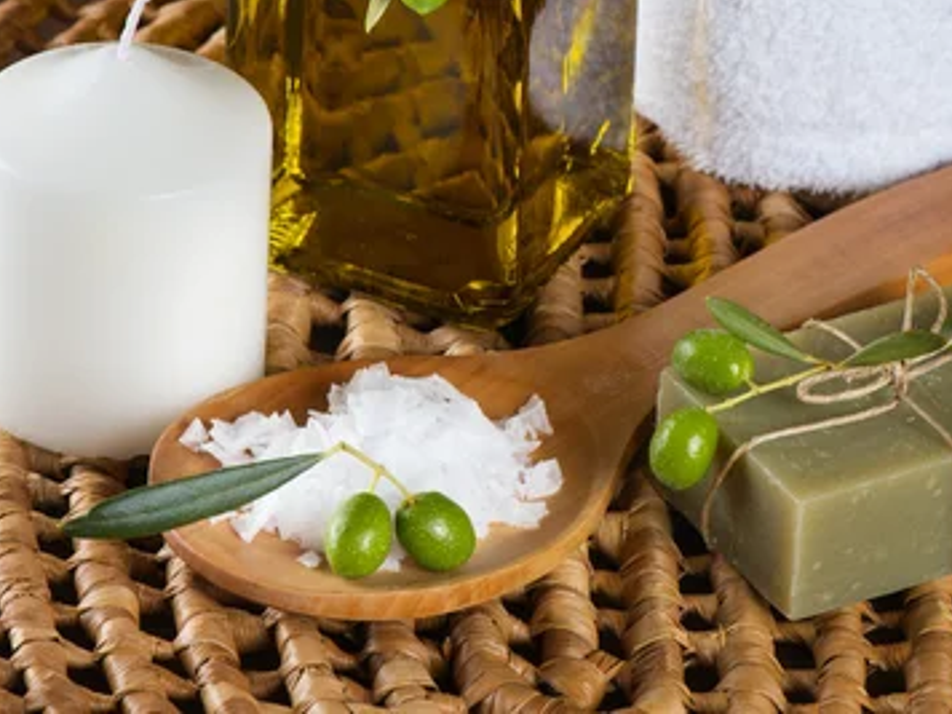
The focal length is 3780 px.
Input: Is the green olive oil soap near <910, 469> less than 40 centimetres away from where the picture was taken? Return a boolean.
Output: false
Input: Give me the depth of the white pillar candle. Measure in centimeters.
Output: I'd estimate 76.7 centimetres.
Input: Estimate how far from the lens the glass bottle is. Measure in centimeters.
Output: 81.8 centimetres.
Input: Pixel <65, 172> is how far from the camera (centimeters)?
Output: Somewhere near 76.3 centimetres.
